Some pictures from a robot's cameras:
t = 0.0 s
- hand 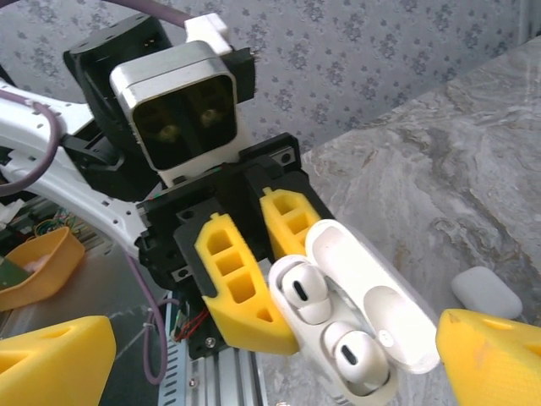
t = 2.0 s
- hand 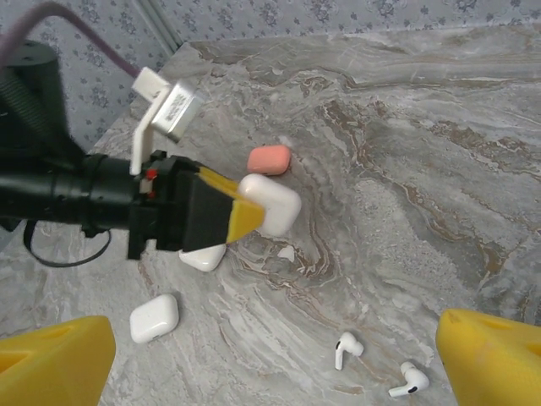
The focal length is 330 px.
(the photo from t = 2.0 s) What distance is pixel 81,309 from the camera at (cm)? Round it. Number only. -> 45
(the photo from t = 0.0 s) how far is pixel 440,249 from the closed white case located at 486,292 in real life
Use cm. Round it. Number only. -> 8
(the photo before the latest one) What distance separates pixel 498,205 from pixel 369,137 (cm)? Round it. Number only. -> 27
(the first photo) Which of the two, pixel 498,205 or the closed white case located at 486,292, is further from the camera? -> pixel 498,205
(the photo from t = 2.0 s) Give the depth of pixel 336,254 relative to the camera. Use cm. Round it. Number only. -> 36
